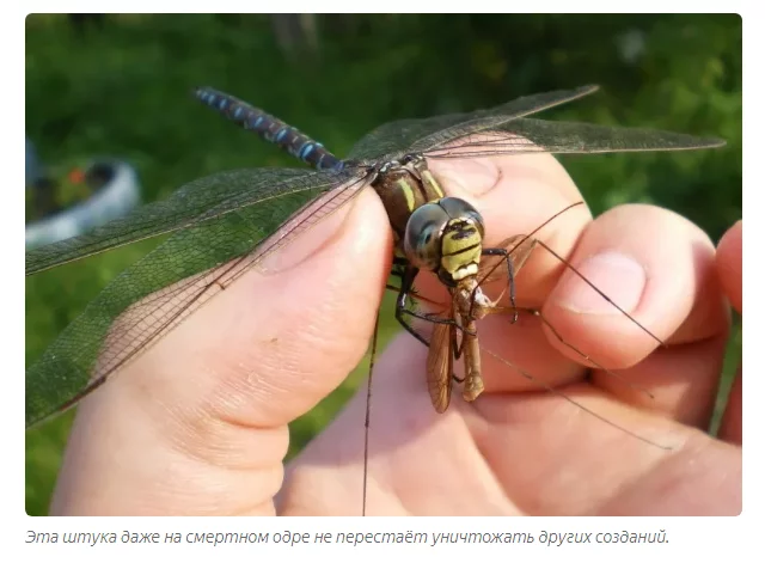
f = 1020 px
Operator: For this image, determine the depth of the dragonfly near (x=298, y=206).
Robot: 11 cm
Operator: I'd like the real length of the dragonfly near (x=298, y=206), please.
Robot: 8 cm
